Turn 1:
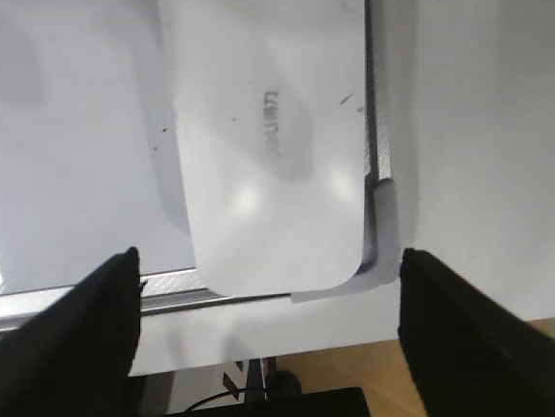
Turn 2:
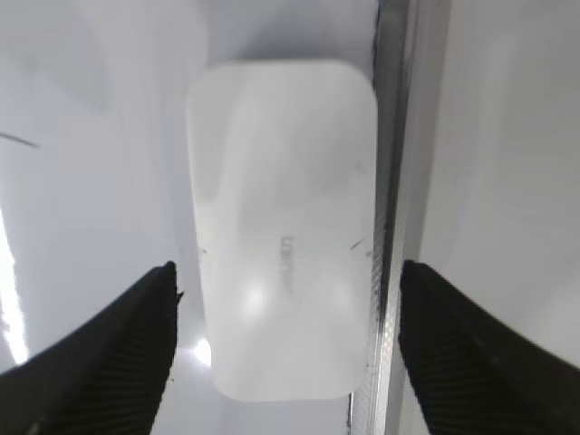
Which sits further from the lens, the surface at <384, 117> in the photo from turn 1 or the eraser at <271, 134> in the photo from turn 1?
The surface at <384, 117> in the photo from turn 1
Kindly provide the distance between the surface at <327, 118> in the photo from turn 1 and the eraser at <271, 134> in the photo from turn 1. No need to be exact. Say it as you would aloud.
Two centimetres
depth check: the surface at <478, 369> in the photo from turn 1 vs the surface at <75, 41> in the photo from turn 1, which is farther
The surface at <75, 41> in the photo from turn 1
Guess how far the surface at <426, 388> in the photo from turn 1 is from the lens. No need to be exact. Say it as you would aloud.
Eleven centimetres
